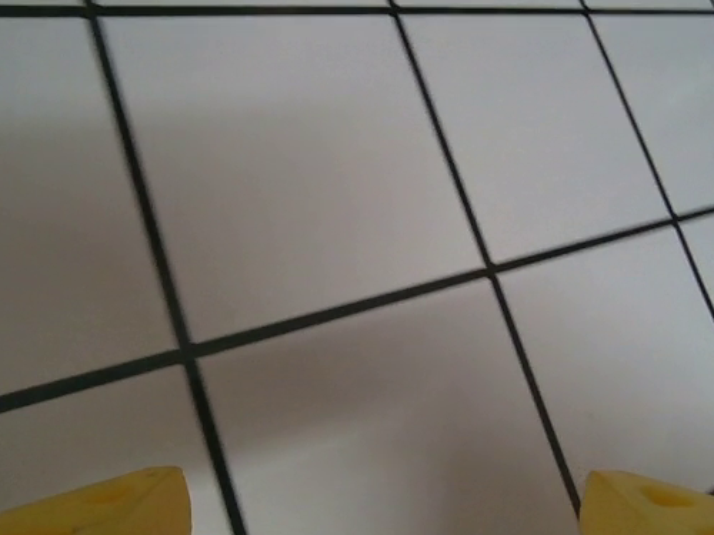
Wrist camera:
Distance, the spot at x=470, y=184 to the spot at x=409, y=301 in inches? Straight line: 2.0 inches.
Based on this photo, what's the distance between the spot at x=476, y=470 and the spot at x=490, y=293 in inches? Best guess: 2.2 inches.
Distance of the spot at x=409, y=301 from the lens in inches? I'd estimate 6.8 inches.
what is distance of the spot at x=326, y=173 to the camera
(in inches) It's about 6.9 inches away.
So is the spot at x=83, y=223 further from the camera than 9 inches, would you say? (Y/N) N
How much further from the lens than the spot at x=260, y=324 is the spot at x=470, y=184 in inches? Estimated 1.6 inches.
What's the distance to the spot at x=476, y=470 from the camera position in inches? Approximately 6.4 inches.
